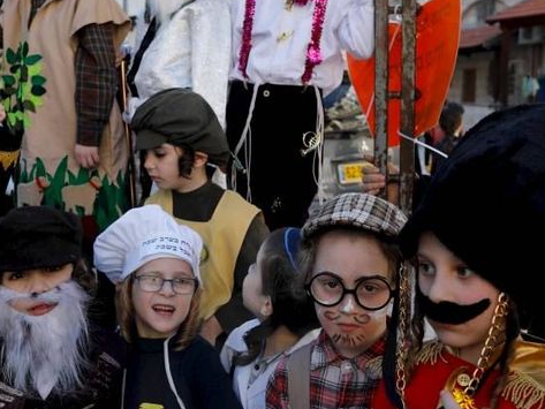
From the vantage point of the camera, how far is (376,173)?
2.95 m

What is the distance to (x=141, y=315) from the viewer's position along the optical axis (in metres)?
2.52

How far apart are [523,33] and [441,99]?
20174 millimetres

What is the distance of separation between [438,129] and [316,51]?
16.4ft

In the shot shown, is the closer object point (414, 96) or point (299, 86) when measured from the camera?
point (414, 96)

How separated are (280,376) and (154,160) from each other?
1.23m

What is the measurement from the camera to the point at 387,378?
1.81 meters

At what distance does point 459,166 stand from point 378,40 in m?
1.48

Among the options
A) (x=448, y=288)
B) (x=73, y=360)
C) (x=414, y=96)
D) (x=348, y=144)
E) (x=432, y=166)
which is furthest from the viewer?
(x=432, y=166)

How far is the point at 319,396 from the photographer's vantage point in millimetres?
2113

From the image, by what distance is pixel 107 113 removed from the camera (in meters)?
3.52

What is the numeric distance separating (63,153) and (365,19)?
5.18 ft

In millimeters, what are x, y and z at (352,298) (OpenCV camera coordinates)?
(214, 256, 2037)

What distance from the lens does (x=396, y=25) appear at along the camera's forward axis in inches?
131

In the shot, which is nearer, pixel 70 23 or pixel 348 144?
pixel 70 23

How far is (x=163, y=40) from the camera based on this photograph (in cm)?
373

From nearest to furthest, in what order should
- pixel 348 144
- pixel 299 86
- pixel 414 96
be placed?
pixel 414 96 < pixel 299 86 < pixel 348 144

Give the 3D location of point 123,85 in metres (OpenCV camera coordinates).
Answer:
(-0.77, -0.62, 3.76)

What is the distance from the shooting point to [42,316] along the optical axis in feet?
7.70

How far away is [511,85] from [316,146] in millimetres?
21553

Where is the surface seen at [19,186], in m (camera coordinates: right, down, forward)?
(-1.30, -0.09, 3.69)

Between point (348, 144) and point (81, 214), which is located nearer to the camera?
point (81, 214)

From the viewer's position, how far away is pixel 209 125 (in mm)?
3067
